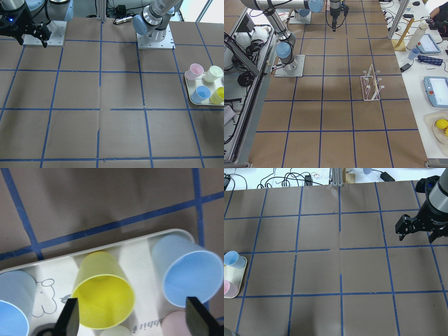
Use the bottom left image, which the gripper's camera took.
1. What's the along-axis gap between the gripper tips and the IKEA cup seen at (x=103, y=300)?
11.1cm.
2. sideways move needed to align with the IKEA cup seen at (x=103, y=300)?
Probably 2.9cm left.
